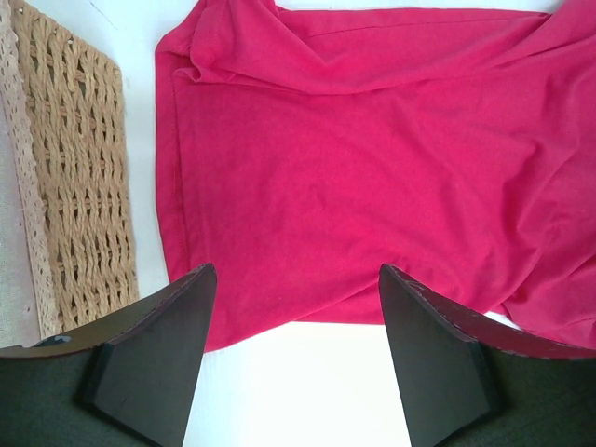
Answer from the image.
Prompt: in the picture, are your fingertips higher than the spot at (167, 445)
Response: yes

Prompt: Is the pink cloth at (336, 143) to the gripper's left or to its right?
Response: right

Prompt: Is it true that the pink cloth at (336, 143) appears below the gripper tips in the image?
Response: no

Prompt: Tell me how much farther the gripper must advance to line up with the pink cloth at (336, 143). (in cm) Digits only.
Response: 21.0

